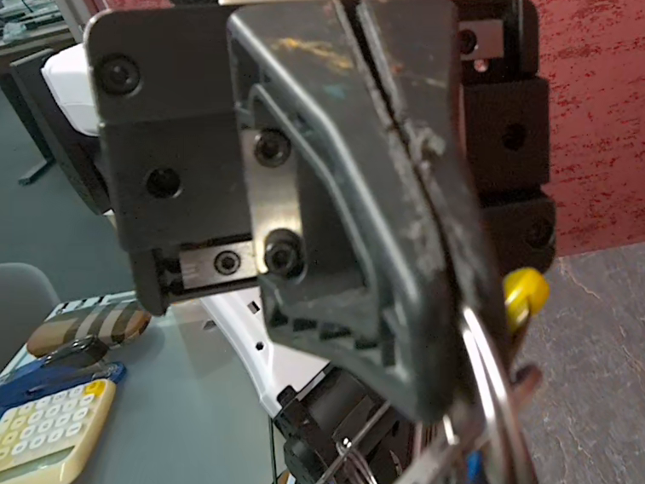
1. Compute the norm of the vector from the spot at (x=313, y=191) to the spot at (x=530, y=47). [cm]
roughly 7.1cm
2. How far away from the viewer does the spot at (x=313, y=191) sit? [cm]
Roughly 10.9cm.
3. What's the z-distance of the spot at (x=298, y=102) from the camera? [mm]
I'd say 87mm.
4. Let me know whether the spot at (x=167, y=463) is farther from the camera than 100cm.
nope
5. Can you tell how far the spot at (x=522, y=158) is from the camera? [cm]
13.7cm or so.
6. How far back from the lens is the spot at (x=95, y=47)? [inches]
It's roughly 4.5in from the lens.
